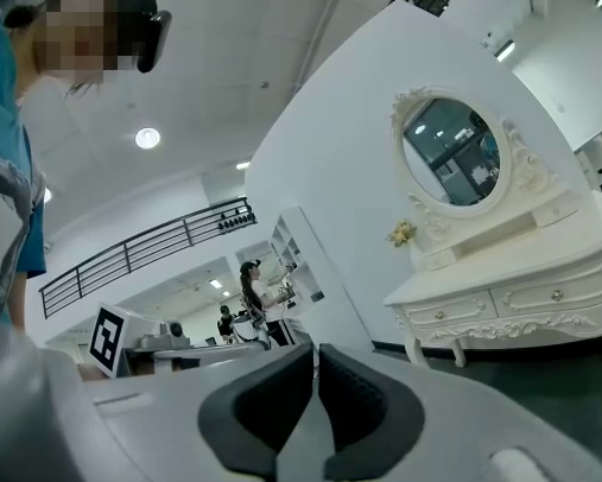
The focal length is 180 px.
**Question:** Guess how far pixel [197, 165] is from the lens. Tell me briefly.
**Answer:** Maybe 14.3 ft.

**Question:** Tell me how far into the scene pixel [352, 312] sits, measured from the camera. Tell me briefly.
**Answer:** Its depth is about 5.9 ft.

**Question:** How far into the scene is pixel [247, 243], counting from the camera? Tell me briefly.
**Answer:** Close to 12.7 ft.

**Question:** Guess how far pixel [419, 200] is from the lens. Tell me briefly.
**Answer:** Estimated at 2.8 ft.

**Question:** How far off is pixel [172, 115] from pixel [352, 312]? Tell me briefly.
**Answer:** Straight line: 17.1 ft.

**Question:** If I'm looking through this camera, how far away is pixel [461, 152]? Tell me briefly.
**Answer:** Roughly 2.0 ft from the viewpoint.

**Question:** Which lies at the greater depth: pixel [344, 132] or pixel [172, 115]? Tell me briefly.
**Answer:** Pixel [172, 115] is the more distant one.

**Question:** dist pixel [197, 165] to pixel [419, 200]? Tell me briefly.
**Answer:** Best guess: 17.1 ft.

